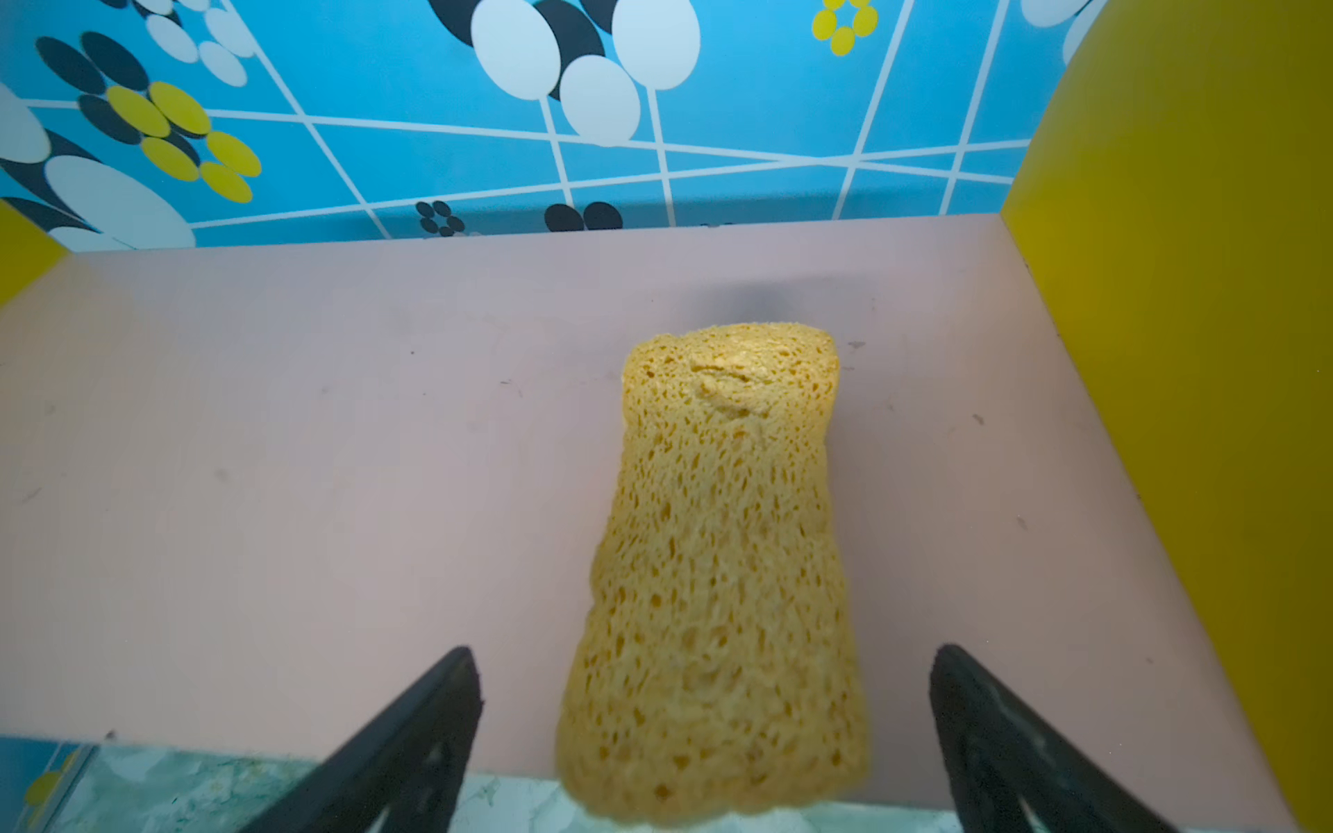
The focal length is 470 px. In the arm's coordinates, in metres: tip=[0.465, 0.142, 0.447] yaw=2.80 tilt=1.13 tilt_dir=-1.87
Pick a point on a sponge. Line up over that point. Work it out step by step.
Sponge: pixel (715, 701)
Going straight down, the gripper lands at: (692, 674)
Offset right in the picture ≈ 0.005 m
Offset up in the picture ≈ -0.005 m
Picture right, in the arm's axes = (cos(yaw), sin(yaw)) = (cos(2.80), sin(2.80)) = (-0.942, 0.335)
Picture up, in the arm's axes = (-sin(yaw), cos(yaw)) = (-0.335, -0.942)
Move = offset right × picture right + offset up × picture up = 0.005 × (-0.942, 0.335) + (-0.005) × (-0.335, -0.942) = (-0.003, 0.006) m
Goal = tip + move = (0.465, 0.142) + (-0.003, 0.006) = (0.462, 0.148) m
Length of the move = √((-0.003)² + 0.006²) = 0.007 m
Lined up before moving (within 0.02 m)? 0.007 < 0.02, so yes
